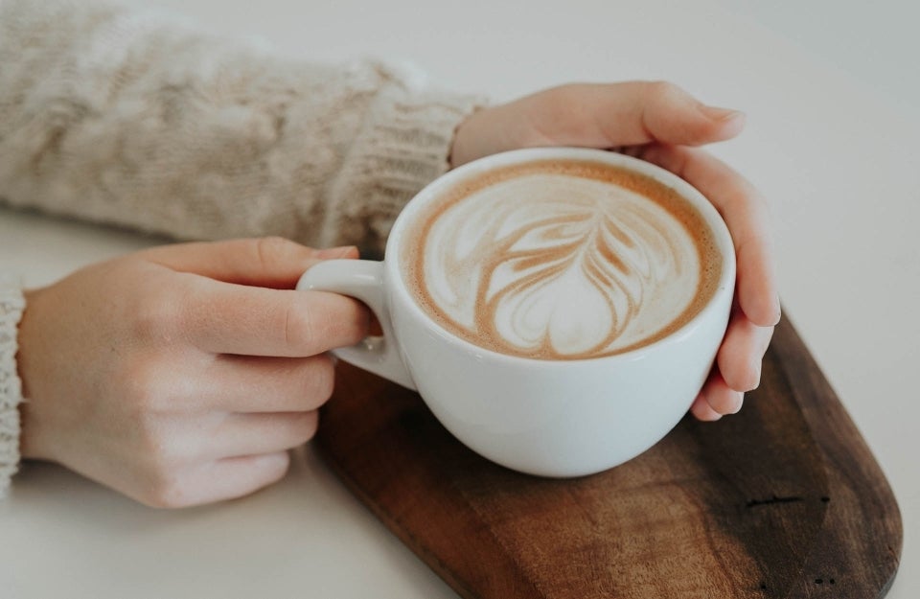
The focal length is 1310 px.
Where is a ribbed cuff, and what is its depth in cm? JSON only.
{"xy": [392, 162], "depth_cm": 47.5}
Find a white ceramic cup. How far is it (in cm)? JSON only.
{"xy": [523, 386], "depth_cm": 34.4}
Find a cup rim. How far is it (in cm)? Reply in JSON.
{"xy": [567, 155], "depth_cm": 41.6}
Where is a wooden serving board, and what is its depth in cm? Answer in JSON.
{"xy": [638, 508], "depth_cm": 37.8}
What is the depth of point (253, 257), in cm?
39.8
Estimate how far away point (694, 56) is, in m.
0.60
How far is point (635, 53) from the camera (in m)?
0.60
